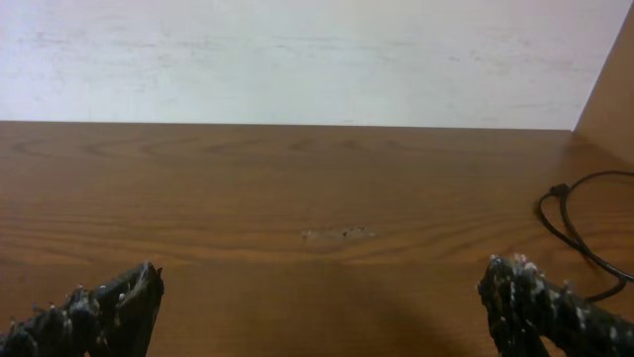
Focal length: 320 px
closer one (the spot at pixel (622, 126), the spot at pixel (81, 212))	spot at pixel (81, 212)
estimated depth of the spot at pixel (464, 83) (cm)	59
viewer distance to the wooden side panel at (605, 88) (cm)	58
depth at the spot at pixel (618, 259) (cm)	34
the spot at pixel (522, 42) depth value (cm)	55
